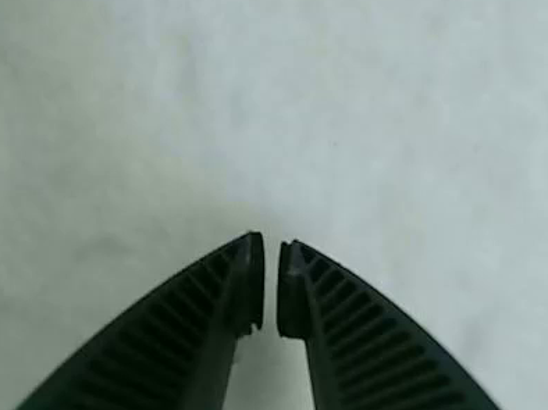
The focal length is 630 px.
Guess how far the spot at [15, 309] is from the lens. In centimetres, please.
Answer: 14.5 cm.
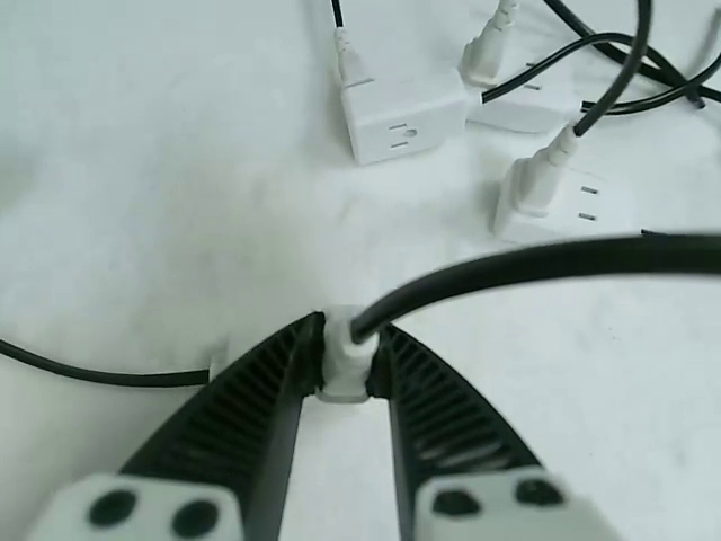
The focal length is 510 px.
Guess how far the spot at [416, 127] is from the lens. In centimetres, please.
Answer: 21.0 cm.
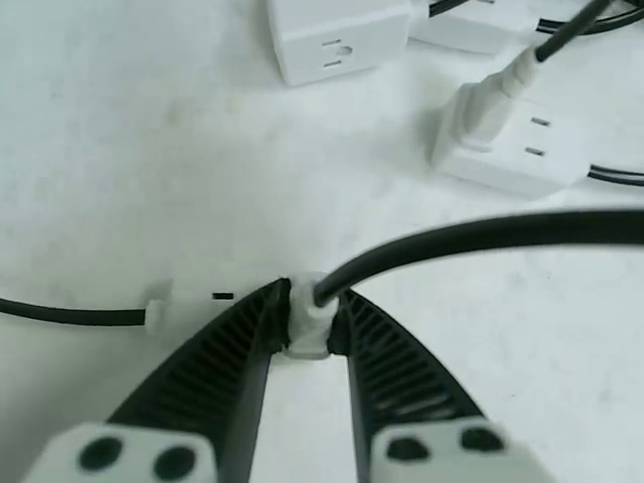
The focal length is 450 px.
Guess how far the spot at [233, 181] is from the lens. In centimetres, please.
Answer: 17.2 cm.
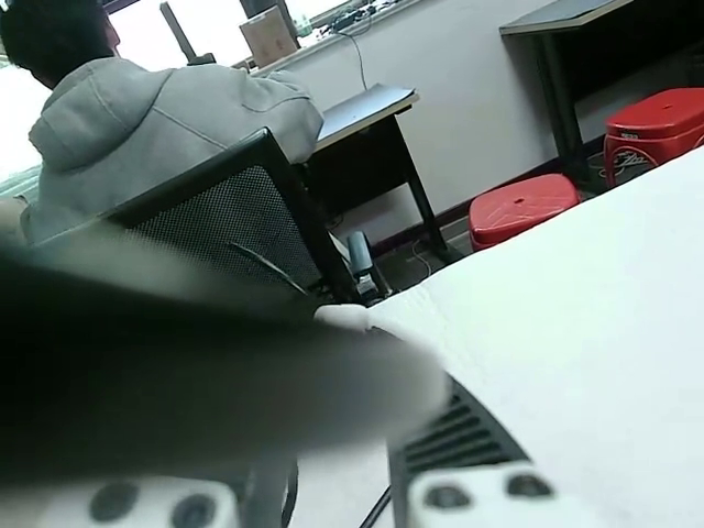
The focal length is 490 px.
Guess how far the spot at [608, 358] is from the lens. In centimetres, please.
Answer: 31.8 cm.
